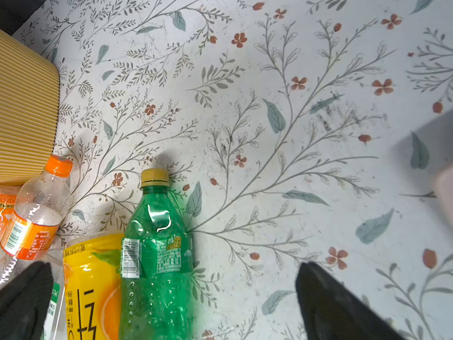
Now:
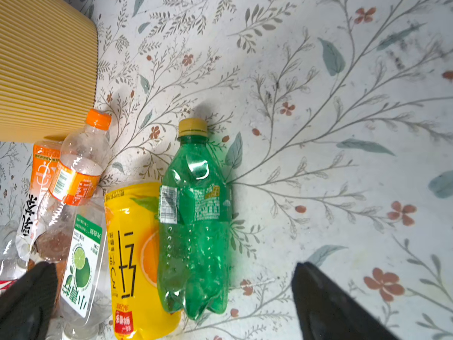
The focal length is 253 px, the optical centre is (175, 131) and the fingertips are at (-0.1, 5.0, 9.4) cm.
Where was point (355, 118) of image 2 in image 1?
[296, 171]
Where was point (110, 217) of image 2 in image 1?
[69, 274]
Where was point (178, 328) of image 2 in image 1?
out of view
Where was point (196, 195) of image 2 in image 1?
[158, 246]
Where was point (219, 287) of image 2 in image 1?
out of view
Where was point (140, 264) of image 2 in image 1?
[100, 324]
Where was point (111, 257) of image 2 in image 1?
[69, 319]
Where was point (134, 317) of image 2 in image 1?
out of view
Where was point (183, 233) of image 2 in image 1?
[145, 285]
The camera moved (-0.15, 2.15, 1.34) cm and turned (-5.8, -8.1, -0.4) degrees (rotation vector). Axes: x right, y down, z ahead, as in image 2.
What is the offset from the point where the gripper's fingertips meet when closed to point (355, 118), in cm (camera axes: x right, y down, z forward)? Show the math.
Match in image 1: (296, 171)
Lens distortion: small, but non-square pixels can throw off triangulation
Depth ≈ 19.3 cm
Right of the camera = (x - centre x) × depth / focal length = (355 - 175) × 19.3 / 253 = 13.7 cm
Down from the camera = (y - centre y) × depth / focal length = (118 - 131) × 19.3 / 253 = -1.0 cm
Offset = (right, down, depth) - fingertips = (13.7, -1.0, 19.3) - (-0.1, 5.0, 9.4) = (13.8, -6.0, 9.9) cm
Would closing now pinch that exact spot? no
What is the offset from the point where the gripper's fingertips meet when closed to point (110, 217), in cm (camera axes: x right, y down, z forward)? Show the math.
Match in image 1: (69, 274)
Lens distortion: small, but non-square pixels can throw off triangulation
Depth ≈ 25.0 cm
Right of the camera ≈ -6.4 cm
Down from the camera ≈ 7.9 cm
Offset = (right, down, depth) - fingertips = (-6.4, 7.9, 25.0) - (-0.1, 5.0, 9.4) = (-6.3, 2.9, 15.6) cm
Would closing now pinch that exact spot? no
